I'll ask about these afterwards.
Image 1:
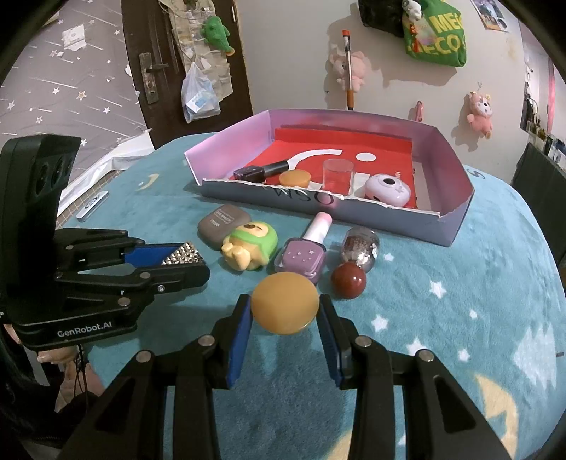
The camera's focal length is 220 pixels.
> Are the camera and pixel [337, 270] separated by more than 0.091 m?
Yes.
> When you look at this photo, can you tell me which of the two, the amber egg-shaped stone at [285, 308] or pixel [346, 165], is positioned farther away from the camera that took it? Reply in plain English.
Out of the amber egg-shaped stone at [285, 308] and pixel [346, 165], the one further from the camera is pixel [346, 165].
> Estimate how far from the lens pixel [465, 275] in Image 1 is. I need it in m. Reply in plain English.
Pixel [465, 275] in Image 1 sits 0.144 m from the camera.
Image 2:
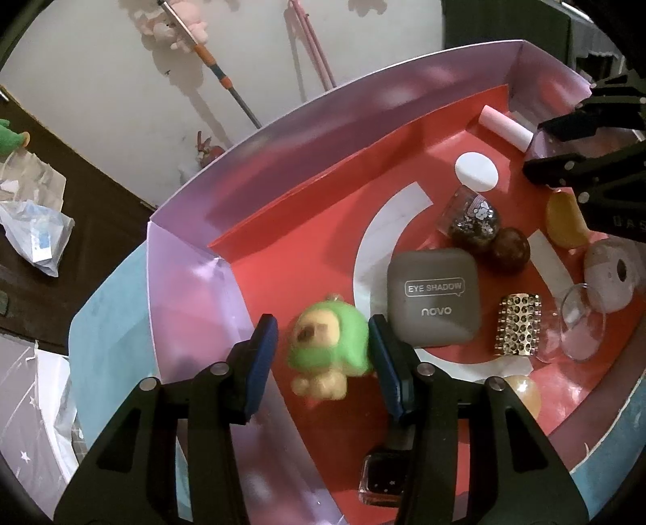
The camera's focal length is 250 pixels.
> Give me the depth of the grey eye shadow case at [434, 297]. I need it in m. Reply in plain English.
The distance between the lens and the grey eye shadow case at [434, 297] is 0.107 m.
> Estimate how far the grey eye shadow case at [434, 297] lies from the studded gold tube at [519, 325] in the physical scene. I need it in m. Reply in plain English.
Taking depth into account, the studded gold tube at [519, 325] and the grey eye shadow case at [434, 297] are 0.046 m apart.
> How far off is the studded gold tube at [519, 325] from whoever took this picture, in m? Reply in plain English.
From the lens, the studded gold tube at [519, 325] is about 0.085 m away.
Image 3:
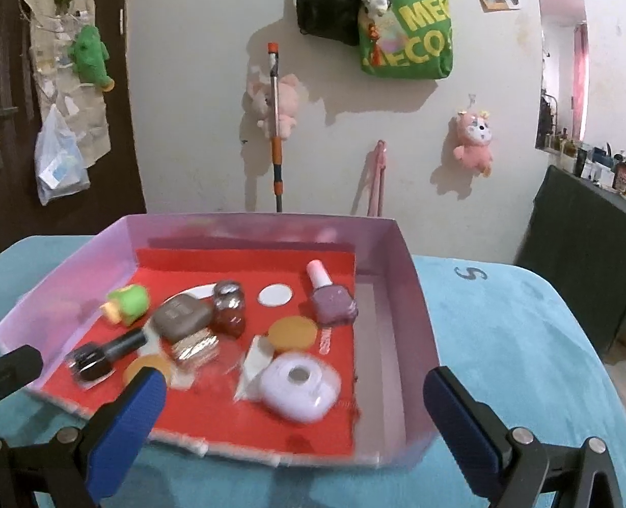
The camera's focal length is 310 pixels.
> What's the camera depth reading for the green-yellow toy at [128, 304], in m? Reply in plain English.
The picture puts the green-yellow toy at [128, 304] at a depth of 0.241 m.
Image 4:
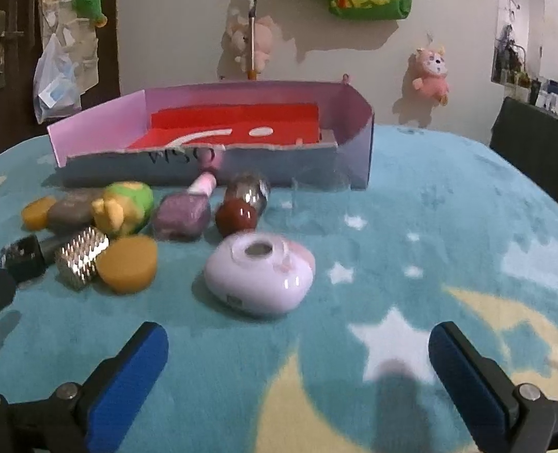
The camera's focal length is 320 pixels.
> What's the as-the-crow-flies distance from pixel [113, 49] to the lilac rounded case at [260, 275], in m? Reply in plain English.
The 3D distance between pixel [113, 49] and the lilac rounded case at [260, 275] comes to 1.546 m.
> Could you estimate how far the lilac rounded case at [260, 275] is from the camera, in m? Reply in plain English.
The distance from the camera to the lilac rounded case at [260, 275] is 0.136 m.
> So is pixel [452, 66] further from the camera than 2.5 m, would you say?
No.
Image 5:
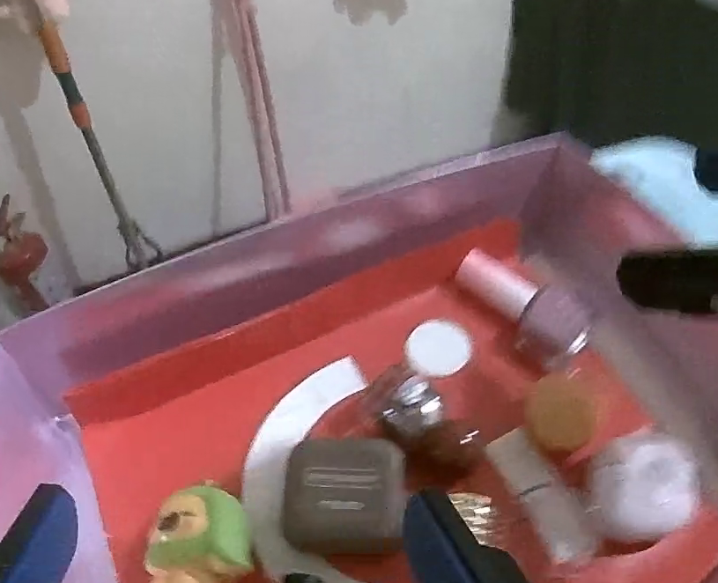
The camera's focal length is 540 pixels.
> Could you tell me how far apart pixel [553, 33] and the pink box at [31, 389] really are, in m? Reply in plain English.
As the crow flies, pixel [553, 33] to the pink box at [31, 389] is 1.409 m.
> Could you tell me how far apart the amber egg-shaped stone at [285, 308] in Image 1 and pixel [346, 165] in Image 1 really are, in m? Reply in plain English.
The distance of the amber egg-shaped stone at [285, 308] in Image 1 from pixel [346, 165] in Image 1 is about 0.185 m.
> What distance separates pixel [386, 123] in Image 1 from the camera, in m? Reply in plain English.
From the lens, pixel [386, 123] in Image 1 is about 0.288 m away.
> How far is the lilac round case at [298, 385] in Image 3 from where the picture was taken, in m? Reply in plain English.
The camera is separated from the lilac round case at [298, 385] in Image 3 by 0.179 m.
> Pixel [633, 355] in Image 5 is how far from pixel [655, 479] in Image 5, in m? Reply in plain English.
The actual distance between pixel [655, 479] in Image 5 and pixel [633, 355] in Image 5 is close to 0.093 m.
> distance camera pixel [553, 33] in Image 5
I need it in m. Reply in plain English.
From the lens, pixel [553, 33] in Image 5 is about 1.228 m away.
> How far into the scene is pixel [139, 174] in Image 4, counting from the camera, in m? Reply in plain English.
The camera sees pixel [139, 174] in Image 4 at a depth of 0.263 m.
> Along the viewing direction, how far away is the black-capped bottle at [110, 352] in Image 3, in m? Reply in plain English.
The range from the camera to the black-capped bottle at [110, 352] in Image 3 is 0.204 m.
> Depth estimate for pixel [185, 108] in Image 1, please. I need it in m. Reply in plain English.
Looking through the camera, pixel [185, 108] in Image 1 is about 0.774 m away.
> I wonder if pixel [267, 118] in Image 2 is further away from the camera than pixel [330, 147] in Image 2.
Yes.
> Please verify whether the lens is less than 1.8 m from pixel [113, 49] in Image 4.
Yes.
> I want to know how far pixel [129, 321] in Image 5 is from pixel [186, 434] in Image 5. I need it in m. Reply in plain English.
The actual distance between pixel [129, 321] in Image 5 and pixel [186, 434] in Image 5 is close to 0.059 m.
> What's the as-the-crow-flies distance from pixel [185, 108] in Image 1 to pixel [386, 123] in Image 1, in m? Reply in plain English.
A string stretched from pixel [185, 108] in Image 1 to pixel [386, 123] in Image 1 would measure 0.898 m.
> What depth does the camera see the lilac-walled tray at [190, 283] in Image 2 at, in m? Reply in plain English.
Along the camera's viewing axis, the lilac-walled tray at [190, 283] in Image 2 is 0.133 m out.
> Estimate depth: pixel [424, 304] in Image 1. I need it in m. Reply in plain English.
Pixel [424, 304] in Image 1 is at a depth of 0.137 m.
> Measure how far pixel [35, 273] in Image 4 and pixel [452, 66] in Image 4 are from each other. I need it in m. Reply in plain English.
Pixel [35, 273] in Image 4 and pixel [452, 66] in Image 4 are 1.505 m apart.
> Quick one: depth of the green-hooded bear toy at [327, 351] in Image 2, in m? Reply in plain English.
The estimated depth of the green-hooded bear toy at [327, 351] in Image 2 from the camera is 0.092 m.
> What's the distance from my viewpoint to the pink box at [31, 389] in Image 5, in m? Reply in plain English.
The picture puts the pink box at [31, 389] in Image 5 at a depth of 0.214 m.
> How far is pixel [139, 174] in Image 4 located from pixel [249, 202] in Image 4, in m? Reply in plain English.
The 3D distance between pixel [139, 174] in Image 4 and pixel [249, 202] in Image 4 comes to 0.127 m.
